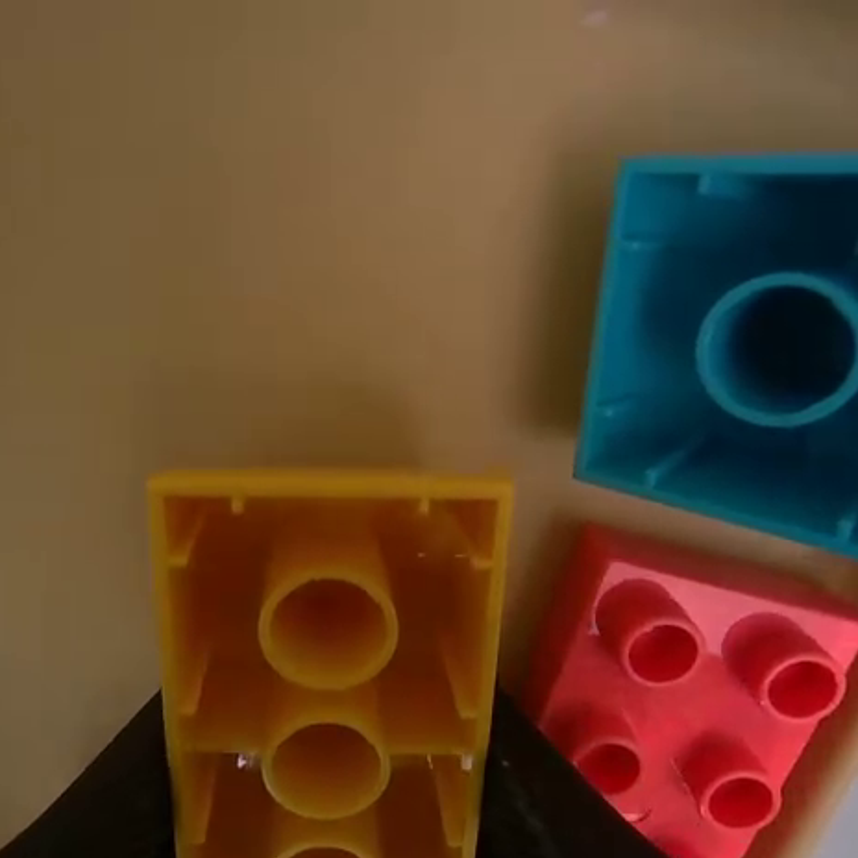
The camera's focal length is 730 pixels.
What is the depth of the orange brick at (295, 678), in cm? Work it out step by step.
Physical size: about 3.2 cm
Edges: (161, 678), (494, 678)
Size in pixels = 494 - 161 = 333 px
Distance = focal length * physical size / size in pixels = 730 * 3.2 / 333 = 7.0 cm
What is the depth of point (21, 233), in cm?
7.8
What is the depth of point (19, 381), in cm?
8.4
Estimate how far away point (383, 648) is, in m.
0.068
